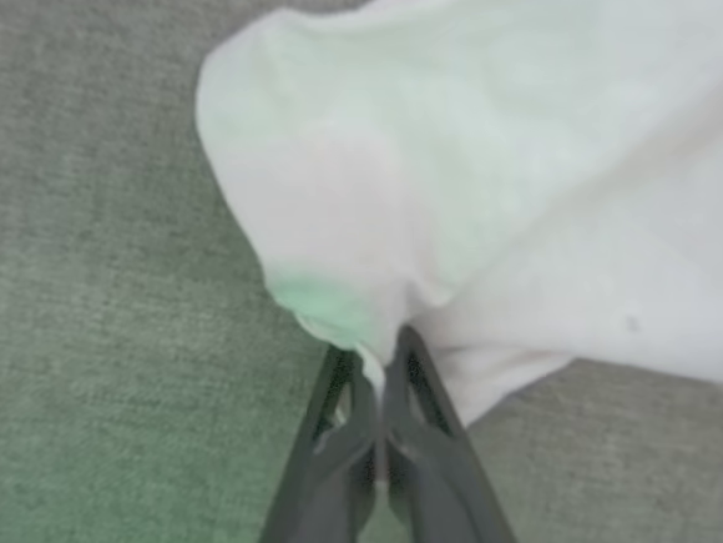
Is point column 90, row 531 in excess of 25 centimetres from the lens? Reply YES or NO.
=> NO
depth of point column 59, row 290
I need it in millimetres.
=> about 107 millimetres
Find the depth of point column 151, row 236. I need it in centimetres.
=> about 10.7 centimetres
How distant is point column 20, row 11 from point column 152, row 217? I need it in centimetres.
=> about 3.9 centimetres
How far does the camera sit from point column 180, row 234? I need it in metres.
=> about 0.107 metres
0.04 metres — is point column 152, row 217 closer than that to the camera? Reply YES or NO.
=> NO
